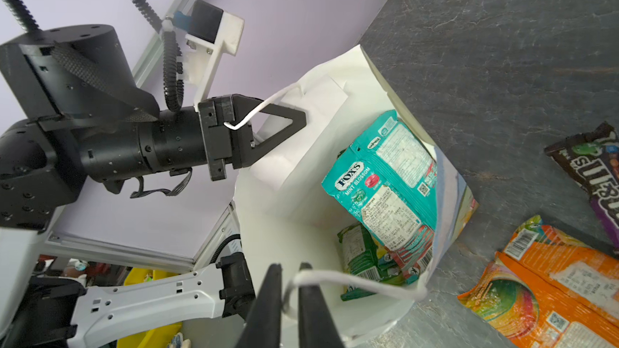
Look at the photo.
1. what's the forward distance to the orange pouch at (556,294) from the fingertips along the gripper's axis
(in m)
0.09 m
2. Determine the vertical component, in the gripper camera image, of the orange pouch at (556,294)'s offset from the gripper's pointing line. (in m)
Down by 0.14 m
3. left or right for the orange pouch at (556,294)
Right
